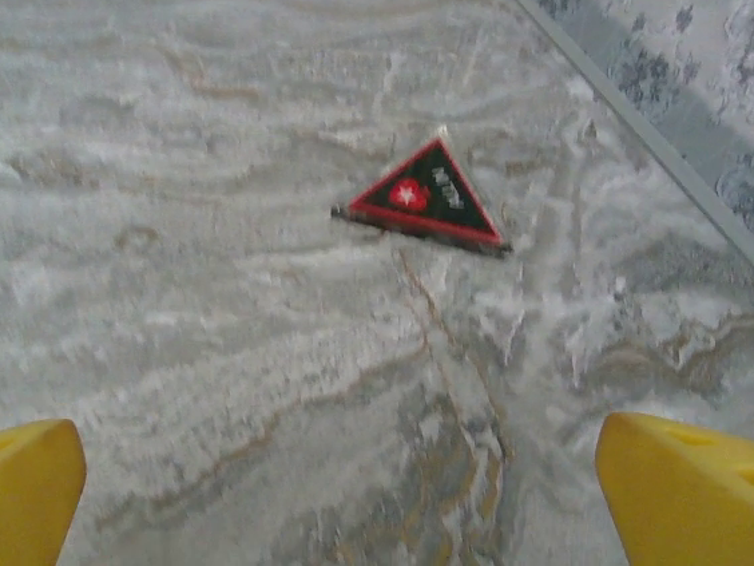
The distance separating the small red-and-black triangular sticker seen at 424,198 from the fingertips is 5.0 inches.
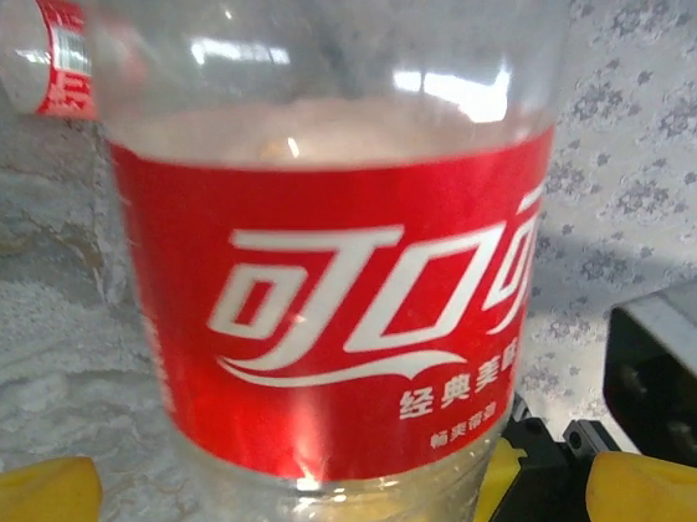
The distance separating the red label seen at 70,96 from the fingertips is 10.5 inches.
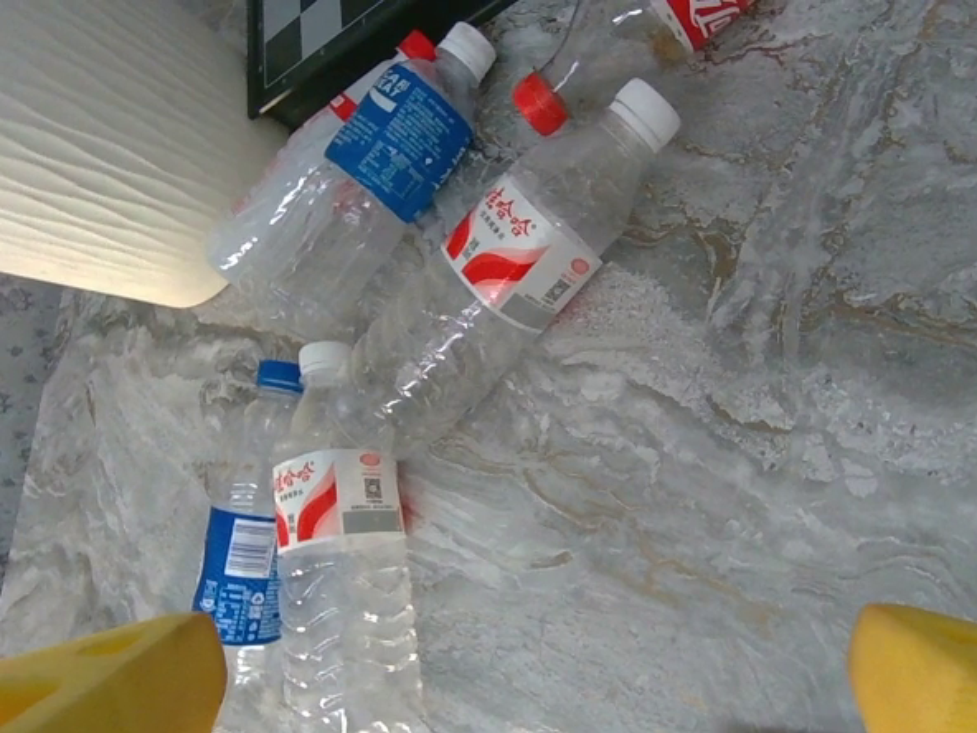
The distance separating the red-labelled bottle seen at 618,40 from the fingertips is 14.0 inches.
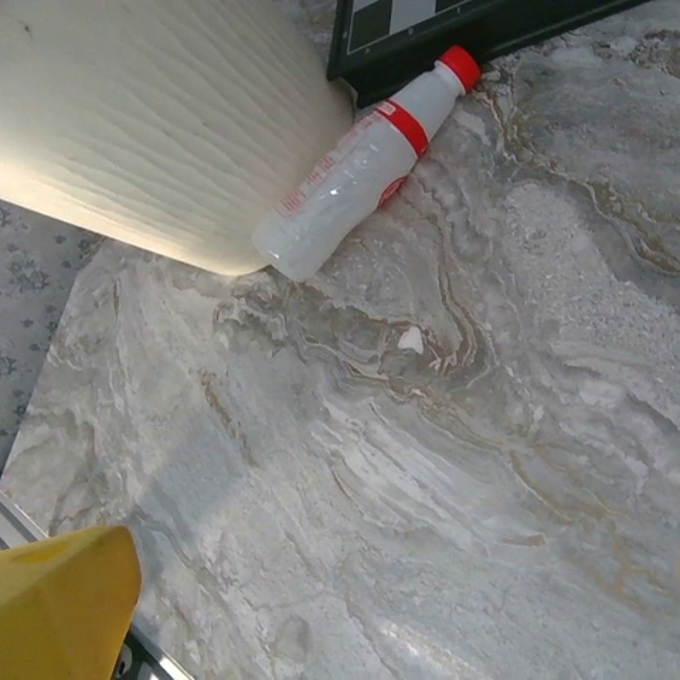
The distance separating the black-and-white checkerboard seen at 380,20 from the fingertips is 17.3 inches.
